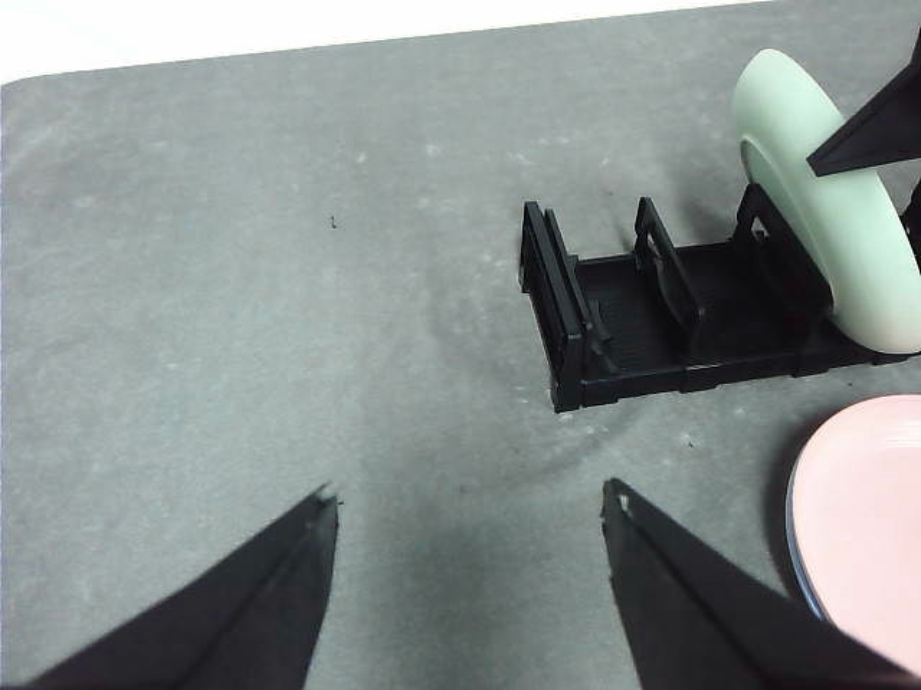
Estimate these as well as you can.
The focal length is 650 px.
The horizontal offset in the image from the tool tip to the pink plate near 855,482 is 9 inches right.
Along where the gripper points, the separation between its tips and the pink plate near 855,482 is 9 inches.
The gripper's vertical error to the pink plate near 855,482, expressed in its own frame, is 5 inches down.
